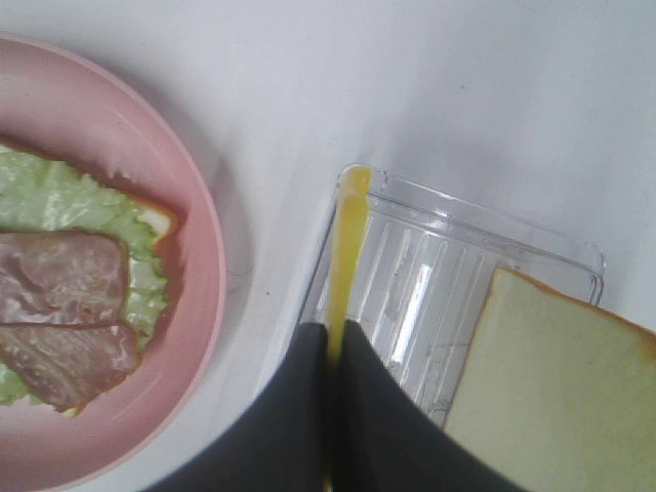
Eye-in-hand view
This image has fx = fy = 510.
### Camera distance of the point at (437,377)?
approximately 28.8 cm

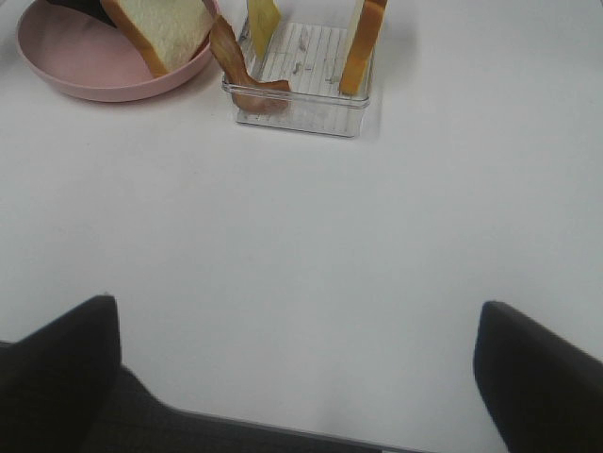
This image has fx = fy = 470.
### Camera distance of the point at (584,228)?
approximately 39.4 cm

